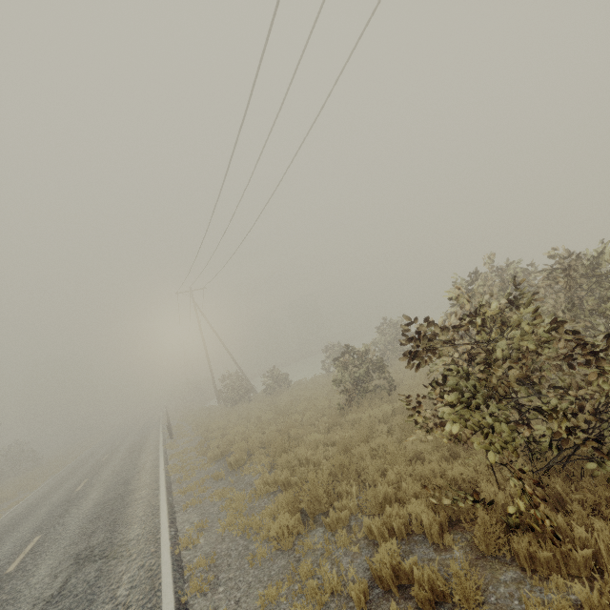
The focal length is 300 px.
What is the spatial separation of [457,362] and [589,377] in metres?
1.95

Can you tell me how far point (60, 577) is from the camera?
257 inches

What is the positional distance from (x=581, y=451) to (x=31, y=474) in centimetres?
3484

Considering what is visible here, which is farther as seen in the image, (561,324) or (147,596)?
(147,596)

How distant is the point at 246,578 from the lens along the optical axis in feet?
16.0

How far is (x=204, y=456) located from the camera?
13.4 metres

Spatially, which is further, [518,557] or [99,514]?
[99,514]

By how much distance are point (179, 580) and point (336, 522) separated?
288cm

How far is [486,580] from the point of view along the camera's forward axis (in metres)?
3.48

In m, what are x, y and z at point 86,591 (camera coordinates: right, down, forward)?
(-4.08, 5.34, 5.69)

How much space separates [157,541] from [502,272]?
11690mm

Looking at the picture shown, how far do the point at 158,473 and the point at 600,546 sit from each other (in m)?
13.8

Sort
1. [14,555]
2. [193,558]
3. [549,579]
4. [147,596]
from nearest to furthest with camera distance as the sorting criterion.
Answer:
[549,579] < [147,596] < [193,558] < [14,555]

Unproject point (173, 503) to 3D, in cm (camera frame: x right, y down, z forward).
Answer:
(-387, 586, 900)

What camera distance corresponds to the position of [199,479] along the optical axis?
10258 millimetres

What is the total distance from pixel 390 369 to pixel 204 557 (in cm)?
1277

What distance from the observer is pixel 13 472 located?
30797mm

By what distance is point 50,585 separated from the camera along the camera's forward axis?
630 cm

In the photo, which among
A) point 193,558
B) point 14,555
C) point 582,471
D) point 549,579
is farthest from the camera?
point 14,555

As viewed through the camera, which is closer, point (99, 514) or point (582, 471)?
point (582, 471)

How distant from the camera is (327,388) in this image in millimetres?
16781

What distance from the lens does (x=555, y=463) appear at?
4.02 m
